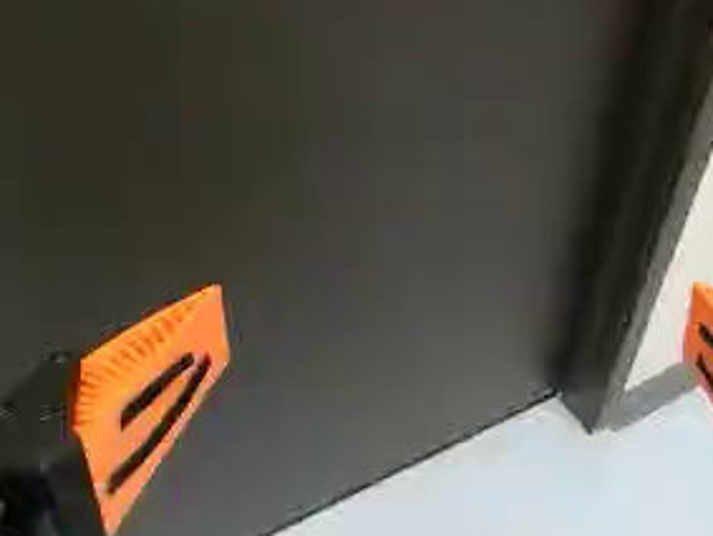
The camera's distance to the surface at (696, 230) comes out to 27.1 inches.
The 3D distance between the surface at (66, 54) and the surface at (86, 31) comes to 0.8 inches.
The range from the camera to the surface at (248, 26) is 16.0 inches.
From where the picture was taken, the surface at (228, 137) is about 18.5 inches away.
In terms of distance to the camera, between the surface at (399, 517) and the surface at (66, 54) the larger belongs to the surface at (399, 517).
A string stretched from the surface at (694, 393) to the surface at (696, 230) would measure 18.0 inches.
The depth at the surface at (694, 393) is 40.2 inches.
